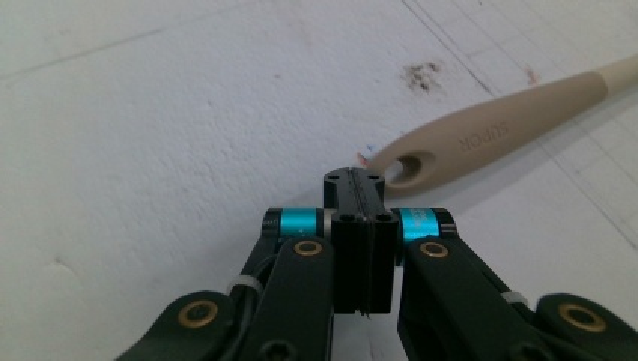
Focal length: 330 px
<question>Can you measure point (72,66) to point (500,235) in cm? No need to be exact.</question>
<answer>19</answer>
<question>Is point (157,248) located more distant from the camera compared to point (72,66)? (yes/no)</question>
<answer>no</answer>
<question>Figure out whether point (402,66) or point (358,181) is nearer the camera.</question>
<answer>point (358,181)</answer>
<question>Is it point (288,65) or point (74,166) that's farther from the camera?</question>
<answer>point (288,65)</answer>
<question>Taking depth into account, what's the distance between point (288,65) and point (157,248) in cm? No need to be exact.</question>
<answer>10</answer>
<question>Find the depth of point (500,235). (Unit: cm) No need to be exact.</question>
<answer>12</answer>
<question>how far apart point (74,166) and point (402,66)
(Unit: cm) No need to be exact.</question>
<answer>15</answer>
